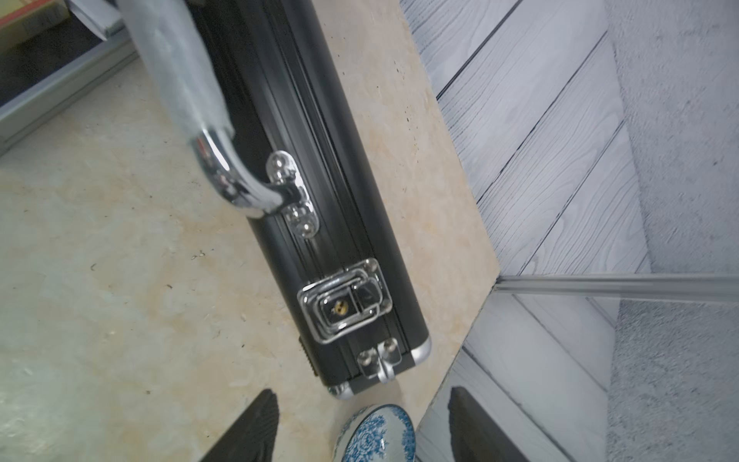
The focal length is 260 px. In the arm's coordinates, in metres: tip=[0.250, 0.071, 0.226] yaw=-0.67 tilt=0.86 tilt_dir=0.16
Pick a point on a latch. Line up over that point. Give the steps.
Latch: pixel (343, 300)
Spot straight below the gripper: (321, 368)
Offset right in the picture ≈ 0.004 m
Offset up in the picture ≈ 0.030 m
Picture right, in the arm's axes = (cos(yaw), sin(yaw)) = (cos(-0.67), sin(-0.67)) = (0.784, -0.621)
Picture up, in the arm's axes = (-sin(yaw), cos(yaw)) = (0.621, 0.784)
Move = offset right × picture right + offset up × picture up = 0.004 × (0.784, -0.621) + 0.030 × (0.621, 0.784) = (0.022, 0.021) m
Goal = tip + move = (0.250, 0.071) + (0.022, 0.021) = (0.272, 0.092) m
Distance to move = √(0.022² + 0.021²) = 0.030 m
Lined up before the move (within 0.02 m)? 0.030 ≥ 0.02, so no
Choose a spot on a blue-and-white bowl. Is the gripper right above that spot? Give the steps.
Blue-and-white bowl: pixel (375, 435)
Spot straight below the gripper: (321, 368)
Offset right in the picture ≈ 0.152 m
Offset up in the picture ≈ -0.129 m
Picture right, in the arm's axes = (cos(yaw), sin(yaw)) = (cos(-0.67), sin(-0.67)) = (0.784, -0.621)
Picture up, in the arm's axes = (-sin(yaw), cos(yaw)) = (0.621, 0.784)
Move = offset right × picture right + offset up × picture up = 0.152 × (0.784, -0.621) + (-0.129) × (0.621, 0.784) = (0.039, -0.196) m
Goal = tip + move = (0.250, 0.071) + (0.039, -0.196) = (0.289, -0.125) m
Distance to move = √(0.039² + (-0.196)²) = 0.200 m
Lined up (within 0.02 m)? 0.200 ≥ 0.02, so no
